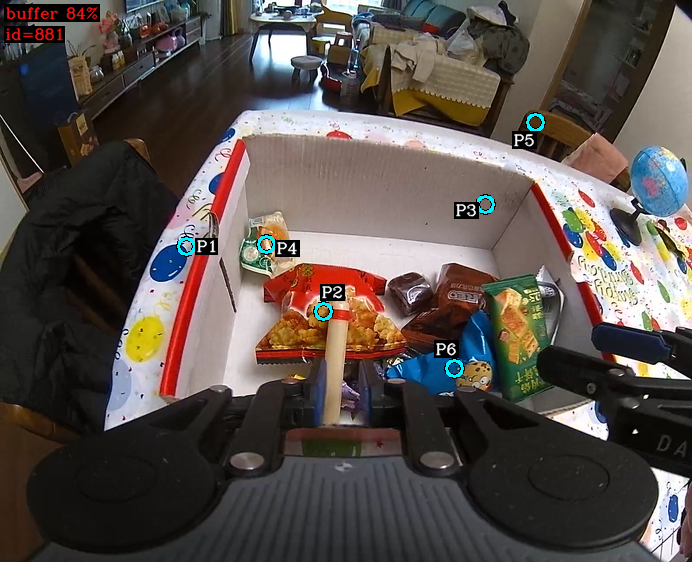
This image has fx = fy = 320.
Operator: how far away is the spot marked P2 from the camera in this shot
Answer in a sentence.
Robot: The distance between the lens and the spot marked P2 is 20.8 cm.
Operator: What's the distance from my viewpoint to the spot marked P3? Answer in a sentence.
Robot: The spot marked P3 has a depth from the camera of 30.0 cm.
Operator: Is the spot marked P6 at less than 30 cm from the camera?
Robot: Yep.
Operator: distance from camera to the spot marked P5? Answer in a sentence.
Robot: The camera sees the spot marked P5 at a depth of 73.7 cm.
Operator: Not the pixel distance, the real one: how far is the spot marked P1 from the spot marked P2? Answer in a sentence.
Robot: The spot marked P1 and the spot marked P2 are 18.2 cm apart.
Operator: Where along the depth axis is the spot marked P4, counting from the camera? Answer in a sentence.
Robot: From the lens, the spot marked P4 is about 27.3 cm away.
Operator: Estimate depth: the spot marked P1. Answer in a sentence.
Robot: The distance from the camera to the spot marked P1 is 30.0 cm.
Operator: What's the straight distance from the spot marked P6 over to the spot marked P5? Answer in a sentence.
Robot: The 3D distance between the spot marked P6 and the spot marked P5 comes to 90.6 cm.
